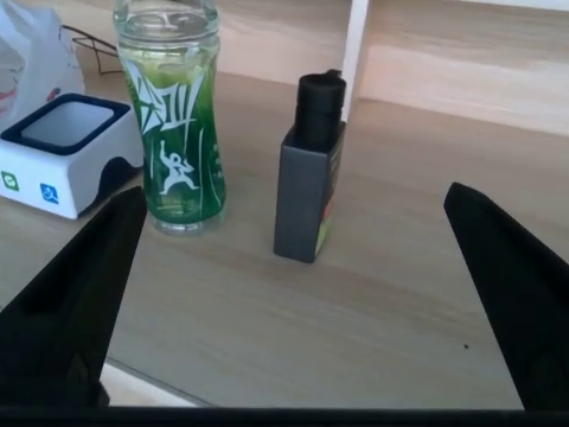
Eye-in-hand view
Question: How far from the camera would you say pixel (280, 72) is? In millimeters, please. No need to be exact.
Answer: Pixel (280, 72) sits about 616 millimetres away.

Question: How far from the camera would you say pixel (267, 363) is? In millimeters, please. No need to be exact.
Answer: Pixel (267, 363) sits about 256 millimetres away.

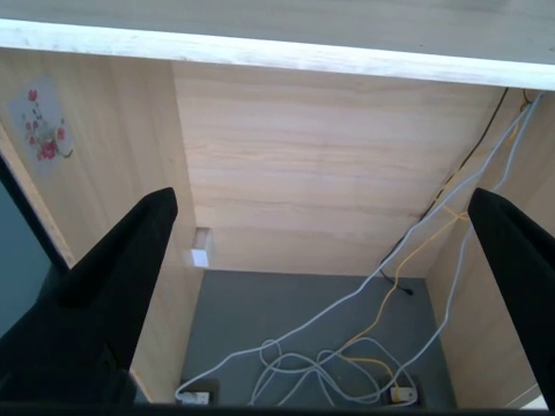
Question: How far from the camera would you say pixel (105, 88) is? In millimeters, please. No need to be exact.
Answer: Pixel (105, 88) sits about 499 millimetres away.

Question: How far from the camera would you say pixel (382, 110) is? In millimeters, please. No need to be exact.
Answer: Pixel (382, 110) sits about 814 millimetres away.

